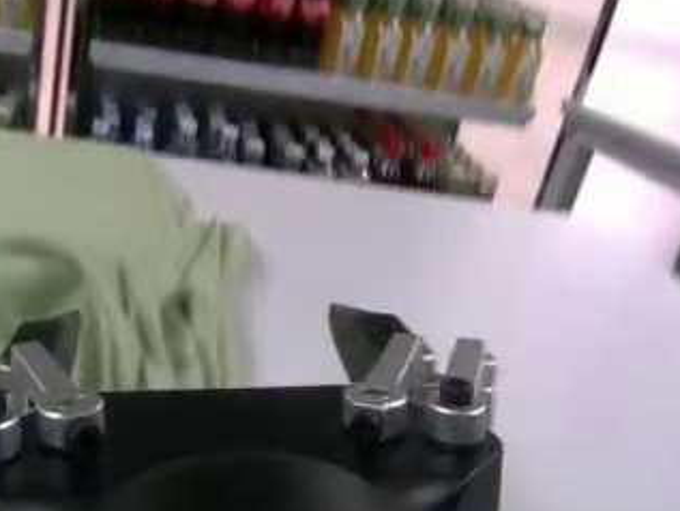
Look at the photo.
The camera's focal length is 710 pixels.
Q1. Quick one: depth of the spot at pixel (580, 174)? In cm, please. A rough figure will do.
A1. The depth is 135 centimeters.

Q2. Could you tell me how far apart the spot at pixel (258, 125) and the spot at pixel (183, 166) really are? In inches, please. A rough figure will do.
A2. Best guess: 42 inches.

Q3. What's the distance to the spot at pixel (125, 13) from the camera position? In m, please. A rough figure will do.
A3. That's 1.23 meters.

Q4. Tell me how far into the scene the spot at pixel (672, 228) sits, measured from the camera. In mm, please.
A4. Somewhere near 2545 millimeters.

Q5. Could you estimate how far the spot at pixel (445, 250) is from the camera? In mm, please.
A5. It's about 476 millimeters away.

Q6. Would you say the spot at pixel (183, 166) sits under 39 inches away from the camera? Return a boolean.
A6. true

